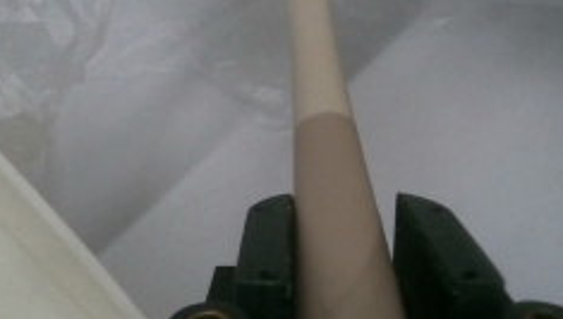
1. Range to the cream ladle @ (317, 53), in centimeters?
16.2 centimeters
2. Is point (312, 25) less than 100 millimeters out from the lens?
No
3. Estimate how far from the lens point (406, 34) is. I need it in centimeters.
26.5 centimeters
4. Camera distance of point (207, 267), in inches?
7.9 inches
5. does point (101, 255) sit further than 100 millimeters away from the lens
Yes
